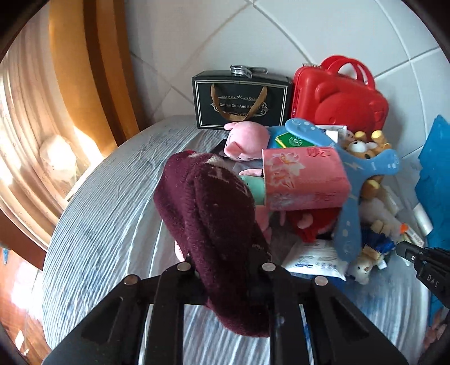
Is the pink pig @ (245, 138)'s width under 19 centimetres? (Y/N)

Y

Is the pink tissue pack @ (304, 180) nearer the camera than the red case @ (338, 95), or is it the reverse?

the pink tissue pack

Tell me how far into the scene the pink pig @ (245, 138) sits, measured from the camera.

0.321 metres

